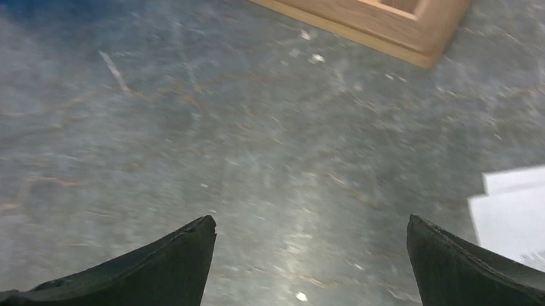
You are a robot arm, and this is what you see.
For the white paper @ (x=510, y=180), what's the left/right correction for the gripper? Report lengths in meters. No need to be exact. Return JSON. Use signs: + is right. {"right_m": 0.14}
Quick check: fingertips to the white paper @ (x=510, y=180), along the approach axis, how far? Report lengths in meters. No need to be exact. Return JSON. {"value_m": 0.07}
